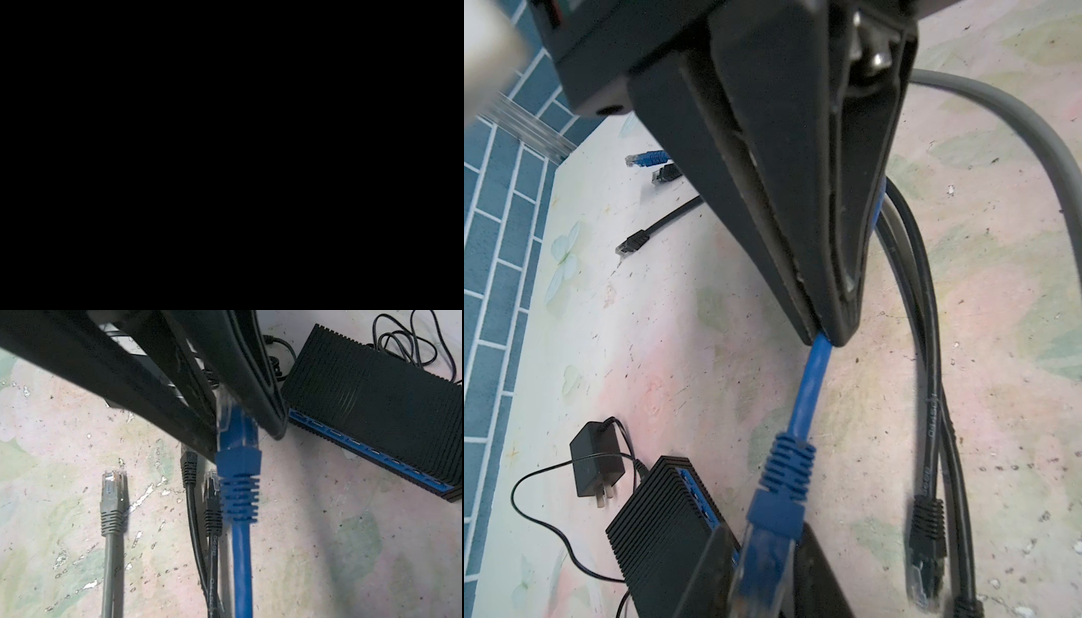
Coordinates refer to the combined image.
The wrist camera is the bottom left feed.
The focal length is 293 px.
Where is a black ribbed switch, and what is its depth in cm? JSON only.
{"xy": [394, 402], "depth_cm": 20.4}
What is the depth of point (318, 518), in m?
0.204
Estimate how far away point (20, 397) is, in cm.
24.1
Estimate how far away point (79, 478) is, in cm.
21.5
